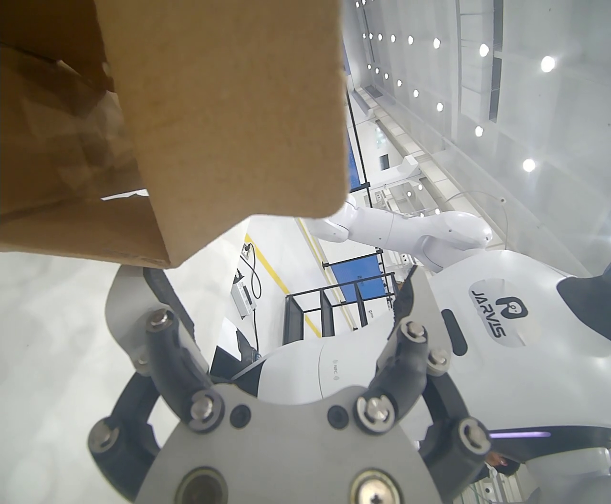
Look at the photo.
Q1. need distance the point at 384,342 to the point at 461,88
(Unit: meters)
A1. About 5.76 meters

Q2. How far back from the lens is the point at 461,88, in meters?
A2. About 4.01 meters

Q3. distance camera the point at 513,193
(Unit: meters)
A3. About 3.78 meters

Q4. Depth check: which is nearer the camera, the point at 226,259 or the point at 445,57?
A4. The point at 226,259

